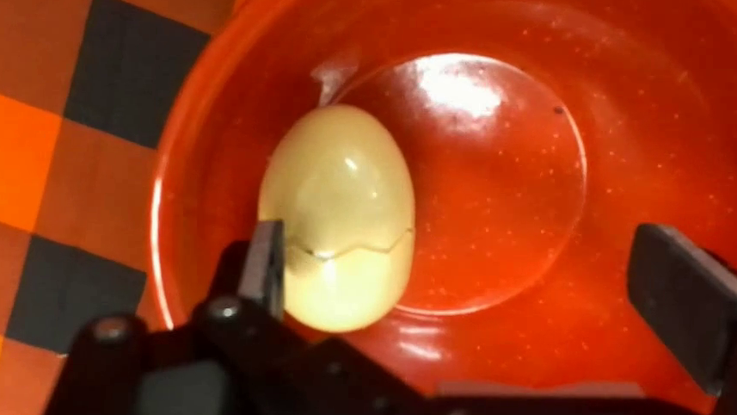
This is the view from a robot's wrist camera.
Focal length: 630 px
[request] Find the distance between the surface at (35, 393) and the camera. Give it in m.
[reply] 0.233 meters.
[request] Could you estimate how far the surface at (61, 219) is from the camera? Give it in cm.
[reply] 21.1 centimeters.
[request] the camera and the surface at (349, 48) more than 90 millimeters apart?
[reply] Yes.
